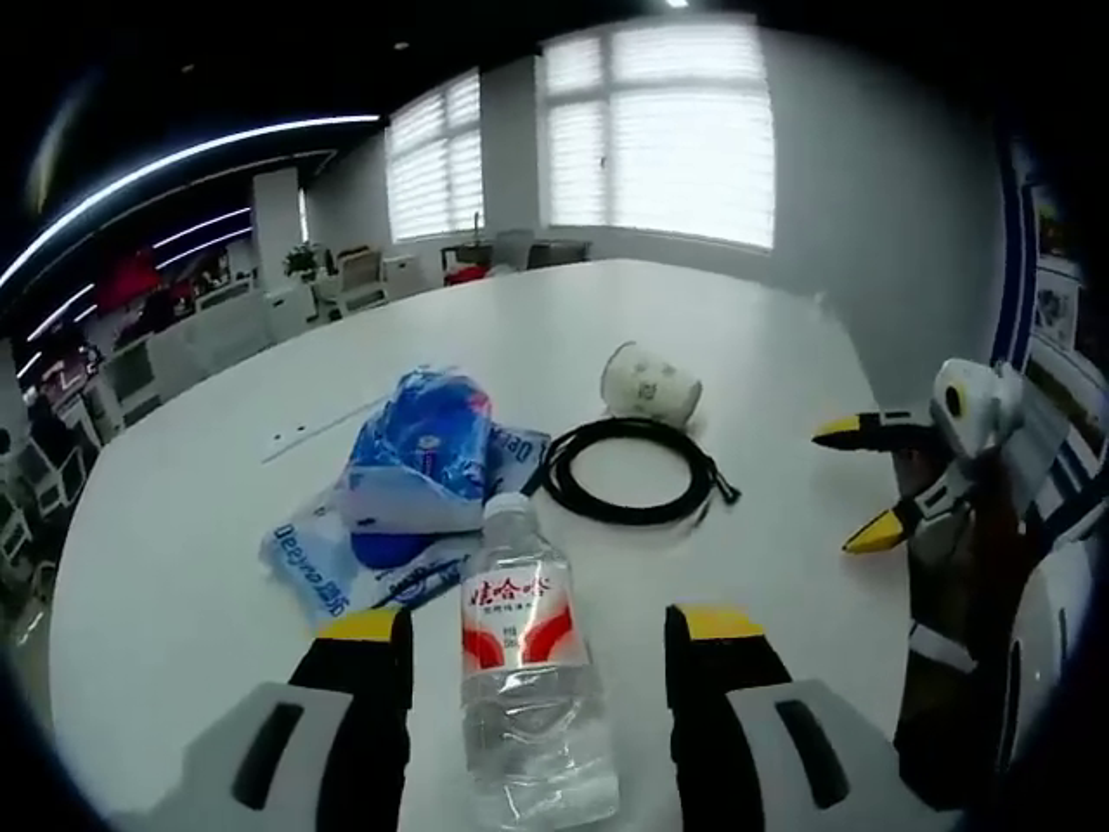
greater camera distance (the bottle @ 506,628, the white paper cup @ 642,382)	white paper cup
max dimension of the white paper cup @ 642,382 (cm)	9.3
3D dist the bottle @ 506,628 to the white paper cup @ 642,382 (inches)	10.2
